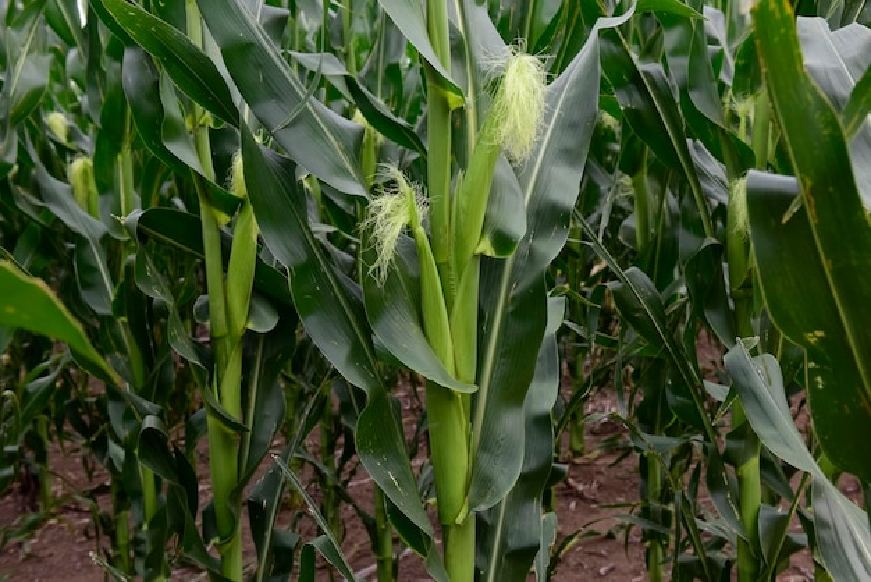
**Please give distance of the surface at x=174, y=145 from the surface at x=841, y=11. A rough figure will do.**
~3 feet

**How far would I have to move to get from the emerging ear of corn located at x=497, y=139 to the surface at x=363, y=355 in a straight line? A rough figure will do.**
~1 foot

**Which one is farther, camera-wise: the emerging ear of corn located at x=497, y=139 or the surface at x=841, y=11?**
the surface at x=841, y=11

**Out of the surface at x=363, y=355 and the surface at x=814, y=334, which is closer in?**
the surface at x=814, y=334

**Tell me the distance from the camera to the corn leaf located at x=528, y=277. A rough figure will do.**
~4 feet

